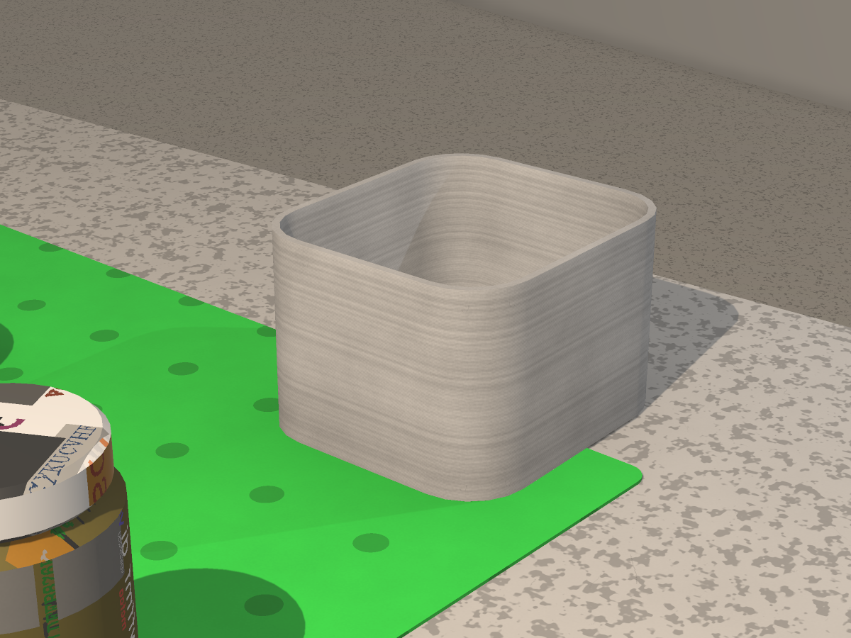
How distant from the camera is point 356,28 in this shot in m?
4.160

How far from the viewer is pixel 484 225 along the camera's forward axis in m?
0.747

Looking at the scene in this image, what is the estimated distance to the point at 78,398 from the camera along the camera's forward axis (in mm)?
458

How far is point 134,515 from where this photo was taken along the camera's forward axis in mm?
626

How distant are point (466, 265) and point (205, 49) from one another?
3325mm

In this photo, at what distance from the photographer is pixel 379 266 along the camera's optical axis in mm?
621

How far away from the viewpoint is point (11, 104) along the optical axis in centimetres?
110.2

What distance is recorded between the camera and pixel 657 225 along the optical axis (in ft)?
9.629

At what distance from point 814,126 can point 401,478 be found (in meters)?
2.940

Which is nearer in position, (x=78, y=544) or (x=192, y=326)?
(x=78, y=544)

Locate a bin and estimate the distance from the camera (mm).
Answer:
[462, 351], 611 mm

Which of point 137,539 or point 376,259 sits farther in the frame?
point 376,259

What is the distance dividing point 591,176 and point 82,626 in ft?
9.122

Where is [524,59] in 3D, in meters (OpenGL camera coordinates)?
(0.224, 0.588, -3.907)

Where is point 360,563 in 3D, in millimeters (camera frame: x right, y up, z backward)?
(-22, -84, -596)

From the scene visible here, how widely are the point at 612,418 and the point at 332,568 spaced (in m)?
0.147

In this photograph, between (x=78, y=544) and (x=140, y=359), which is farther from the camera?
(x=140, y=359)

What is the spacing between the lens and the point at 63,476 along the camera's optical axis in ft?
1.384
